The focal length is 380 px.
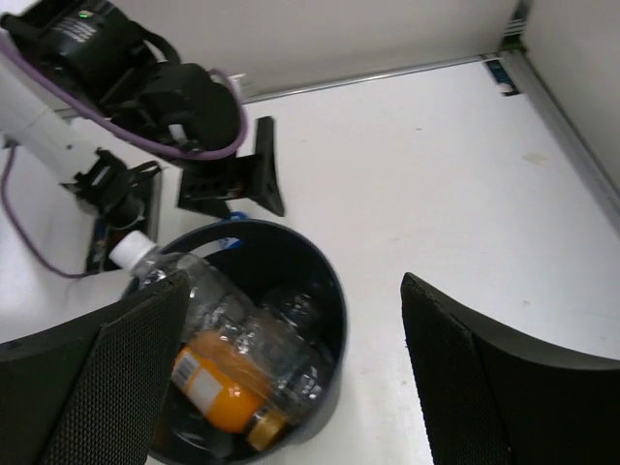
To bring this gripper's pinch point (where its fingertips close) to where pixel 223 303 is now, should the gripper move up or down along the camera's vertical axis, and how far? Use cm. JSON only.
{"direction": "down", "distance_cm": 3.7}

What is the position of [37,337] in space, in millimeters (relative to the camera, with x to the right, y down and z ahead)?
(-61, 22, 84)

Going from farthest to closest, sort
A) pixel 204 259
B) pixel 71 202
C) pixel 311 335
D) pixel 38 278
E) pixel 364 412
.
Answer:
pixel 71 202 > pixel 38 278 > pixel 364 412 > pixel 311 335 > pixel 204 259

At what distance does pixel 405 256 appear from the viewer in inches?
22.35

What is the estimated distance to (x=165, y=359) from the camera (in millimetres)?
123

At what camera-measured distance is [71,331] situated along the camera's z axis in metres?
0.086

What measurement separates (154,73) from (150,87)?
0.079 feet

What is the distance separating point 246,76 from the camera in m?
0.812

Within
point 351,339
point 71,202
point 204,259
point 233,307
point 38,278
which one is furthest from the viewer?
point 71,202

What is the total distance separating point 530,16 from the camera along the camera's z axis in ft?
2.411

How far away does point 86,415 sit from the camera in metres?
0.081

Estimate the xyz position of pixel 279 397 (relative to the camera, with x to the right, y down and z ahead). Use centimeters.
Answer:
(-2.7, 13.7, 32.5)

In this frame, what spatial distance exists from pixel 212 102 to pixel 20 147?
28.12 inches

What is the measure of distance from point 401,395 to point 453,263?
0.204 meters

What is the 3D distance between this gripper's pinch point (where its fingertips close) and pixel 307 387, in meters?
0.218

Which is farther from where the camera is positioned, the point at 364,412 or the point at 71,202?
the point at 71,202

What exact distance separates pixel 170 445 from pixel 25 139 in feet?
1.352

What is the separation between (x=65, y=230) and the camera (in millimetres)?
665

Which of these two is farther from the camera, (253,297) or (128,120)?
(253,297)

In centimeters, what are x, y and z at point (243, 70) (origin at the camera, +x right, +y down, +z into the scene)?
(-14.1, -35.6, 80.0)

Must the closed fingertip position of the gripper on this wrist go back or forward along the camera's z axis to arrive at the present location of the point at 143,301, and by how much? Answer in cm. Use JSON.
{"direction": "back", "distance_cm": 4.0}

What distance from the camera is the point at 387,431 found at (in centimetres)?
45.5

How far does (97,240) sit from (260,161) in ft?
1.272

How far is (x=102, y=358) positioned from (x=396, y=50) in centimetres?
86.4

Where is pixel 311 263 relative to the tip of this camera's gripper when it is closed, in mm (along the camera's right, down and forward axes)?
(7, 7, 199)

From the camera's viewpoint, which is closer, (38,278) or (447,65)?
(38,278)

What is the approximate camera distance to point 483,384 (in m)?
0.077
